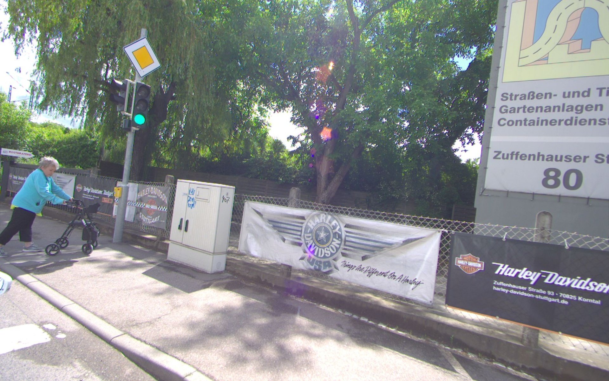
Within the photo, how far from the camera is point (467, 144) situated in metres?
14.4

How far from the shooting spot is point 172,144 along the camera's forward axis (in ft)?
67.5

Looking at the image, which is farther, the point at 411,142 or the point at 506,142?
the point at 411,142

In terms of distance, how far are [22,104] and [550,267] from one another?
3649 cm

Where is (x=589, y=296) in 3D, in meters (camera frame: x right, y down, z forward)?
(2.57, 0.85, 2.83)

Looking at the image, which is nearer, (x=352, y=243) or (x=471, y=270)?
(x=471, y=270)

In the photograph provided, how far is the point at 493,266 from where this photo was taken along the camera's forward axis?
322cm

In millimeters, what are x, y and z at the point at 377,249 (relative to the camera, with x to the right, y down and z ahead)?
(882, 593, 3831)

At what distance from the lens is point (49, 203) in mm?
4941

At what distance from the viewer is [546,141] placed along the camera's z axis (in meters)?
7.30

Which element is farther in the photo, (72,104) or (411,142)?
(72,104)

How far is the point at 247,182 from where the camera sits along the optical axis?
17062 mm

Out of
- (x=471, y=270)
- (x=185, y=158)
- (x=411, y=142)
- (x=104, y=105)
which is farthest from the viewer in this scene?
(x=185, y=158)

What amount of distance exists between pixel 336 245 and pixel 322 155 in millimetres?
11098

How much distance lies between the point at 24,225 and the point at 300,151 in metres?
14.1

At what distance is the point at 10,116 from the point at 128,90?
26.5 m

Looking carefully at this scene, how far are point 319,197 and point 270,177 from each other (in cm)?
429

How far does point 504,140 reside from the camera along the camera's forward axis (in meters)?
7.75

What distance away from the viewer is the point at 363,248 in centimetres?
391

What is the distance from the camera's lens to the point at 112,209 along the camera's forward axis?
22.9 feet

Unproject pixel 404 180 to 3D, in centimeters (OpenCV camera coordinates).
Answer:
(507, -91, 1610)

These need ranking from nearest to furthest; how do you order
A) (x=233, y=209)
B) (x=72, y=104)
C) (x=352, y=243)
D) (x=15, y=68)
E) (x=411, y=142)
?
(x=352, y=243), (x=233, y=209), (x=411, y=142), (x=15, y=68), (x=72, y=104)

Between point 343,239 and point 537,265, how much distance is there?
2.05 meters
